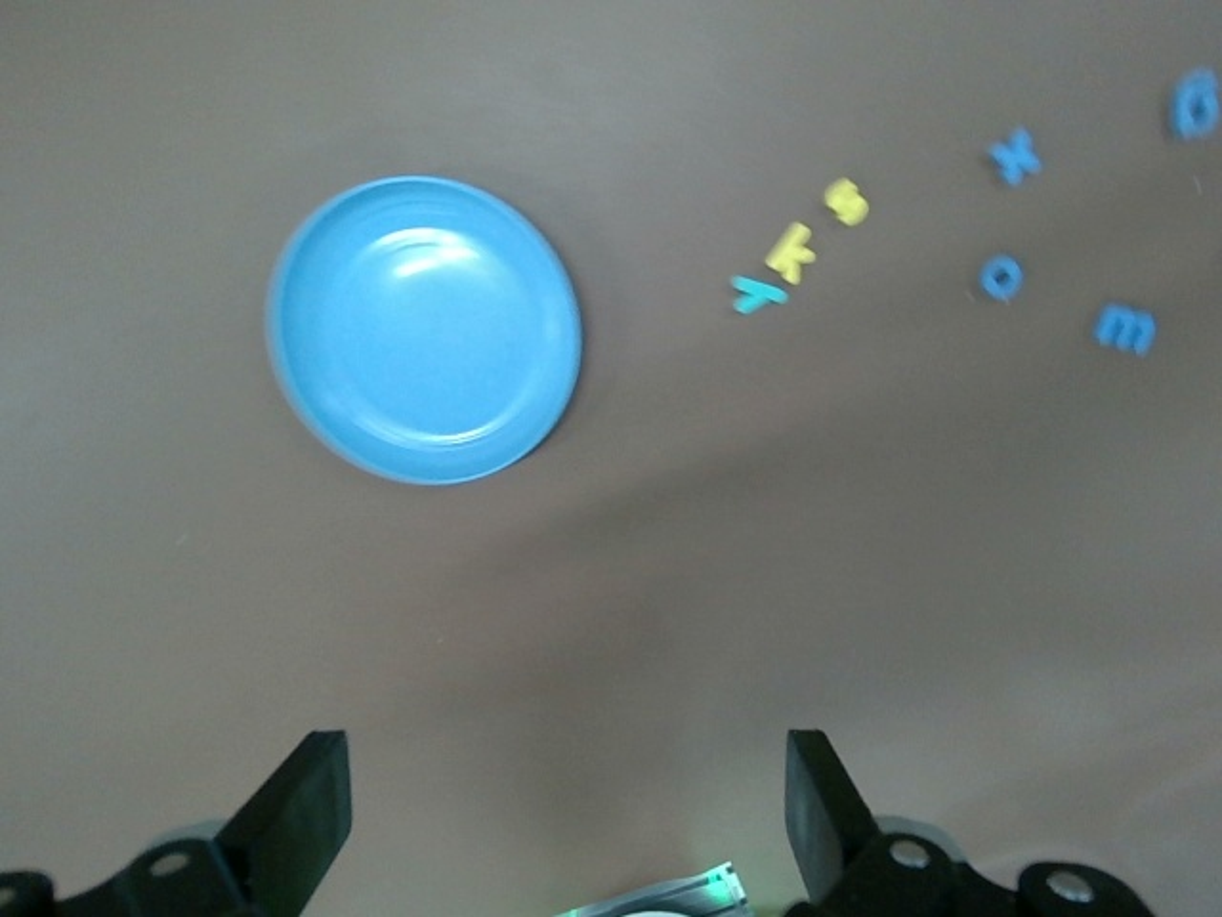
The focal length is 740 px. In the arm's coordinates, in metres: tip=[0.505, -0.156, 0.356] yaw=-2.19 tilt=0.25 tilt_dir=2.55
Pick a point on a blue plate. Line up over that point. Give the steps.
Blue plate: pixel (426, 323)
Where the gripper would land: (596, 380)
Gap right in the image ≈ -0.111 m
Gap up in the image ≈ 0.041 m
Image right, in the arm's axes = (cos(yaw), sin(yaw)) = (cos(-2.19), sin(-2.19)) = (-0.580, -0.814)
Image up, in the arm's axes = (-sin(yaw), cos(yaw)) = (0.814, -0.580)
Move = gap right × image right + gap up × image up = -0.111 × (-0.580, -0.814) + 0.041 × (0.814, -0.580) = (0.098, 0.067) m
Target = tip + move = (0.505, -0.156) + (0.098, 0.067) = (0.603, -0.089) m
Distance to move = √(0.098² + 0.067²) = 0.119 m
Lined up to begin with (within 0.02 m)? 0.119 ≥ 0.02, so no
